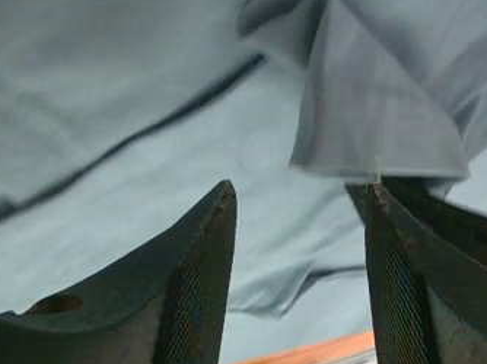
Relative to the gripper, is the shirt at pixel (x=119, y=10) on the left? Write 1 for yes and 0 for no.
1
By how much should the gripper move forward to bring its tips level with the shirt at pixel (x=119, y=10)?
about 2.3 centimeters
